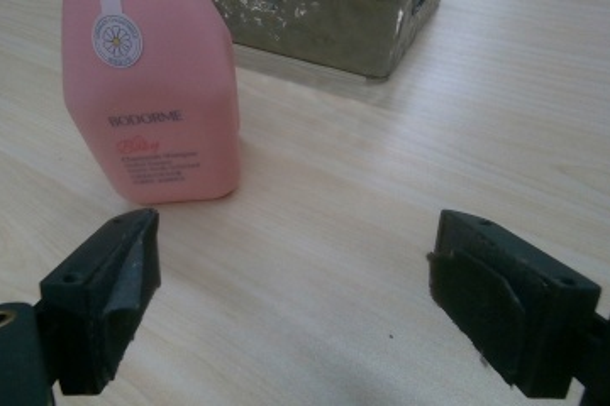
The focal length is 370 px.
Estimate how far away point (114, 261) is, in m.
0.073
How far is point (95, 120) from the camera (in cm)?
14.9
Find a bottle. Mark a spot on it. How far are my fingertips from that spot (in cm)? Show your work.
Where the fingertips would meet: at (289, 224), depth: about 11.2 cm
Bottle: at (149, 68), depth: about 13.5 cm
Forward = object depth - fingertip depth = 13.5 - 11.2 = 2.3 cm
Right of the fingertips: about -4.9 cm
Down from the fingertips: about -5.6 cm
Distance = sqrt(forward^2 + right^2 + down^2) = sqrt(2.3^2 + (-4.9)^2 + (-5.6)^2) = 7.8 cm
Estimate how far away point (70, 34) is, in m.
0.134
